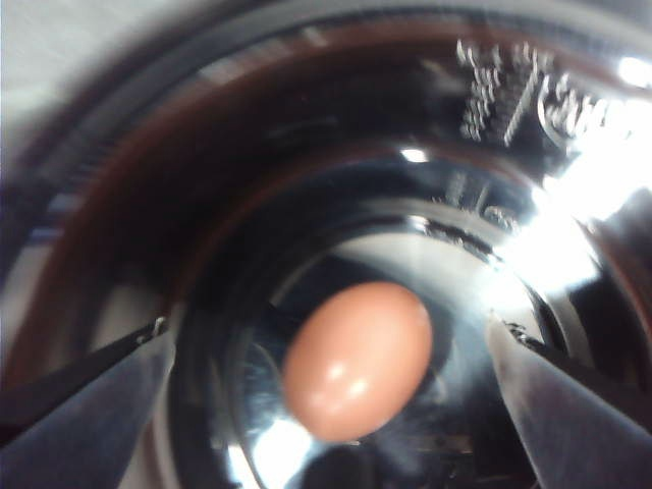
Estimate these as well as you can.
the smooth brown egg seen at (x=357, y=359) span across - 2.2 inches.
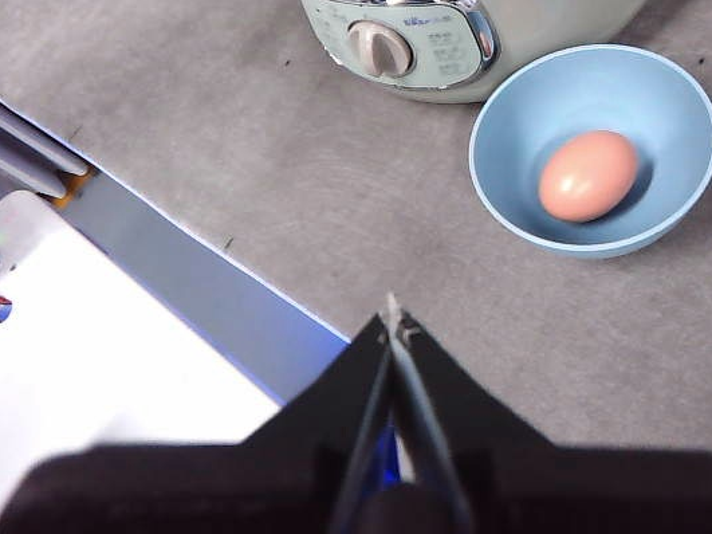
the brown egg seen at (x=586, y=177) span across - 2.3 inches.
